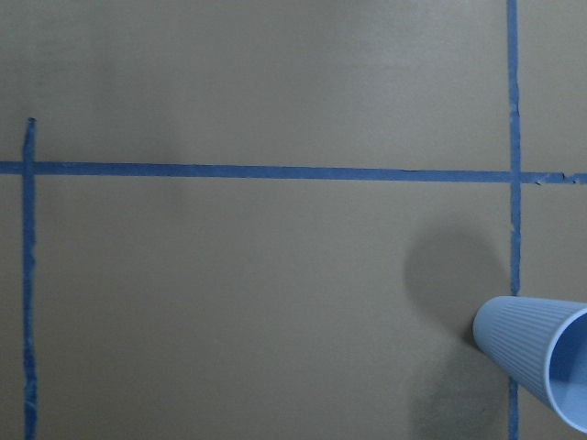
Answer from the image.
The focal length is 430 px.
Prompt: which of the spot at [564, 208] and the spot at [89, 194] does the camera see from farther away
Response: the spot at [564, 208]

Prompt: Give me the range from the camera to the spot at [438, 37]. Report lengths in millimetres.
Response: approx. 367mm

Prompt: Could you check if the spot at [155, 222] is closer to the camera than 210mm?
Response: no

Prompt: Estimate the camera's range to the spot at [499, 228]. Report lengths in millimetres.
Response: approx. 373mm

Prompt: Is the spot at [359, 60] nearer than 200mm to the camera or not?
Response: no

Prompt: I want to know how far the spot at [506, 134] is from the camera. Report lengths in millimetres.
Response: approx. 375mm

